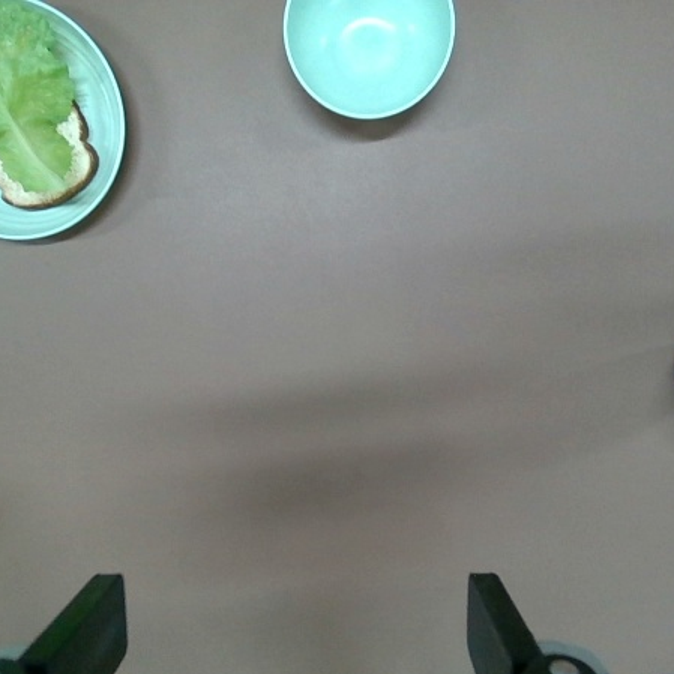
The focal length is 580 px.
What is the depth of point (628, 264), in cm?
54.5
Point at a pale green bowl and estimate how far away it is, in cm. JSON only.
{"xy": [368, 59], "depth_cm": 50.6}
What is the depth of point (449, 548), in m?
0.601
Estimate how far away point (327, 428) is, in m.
0.576
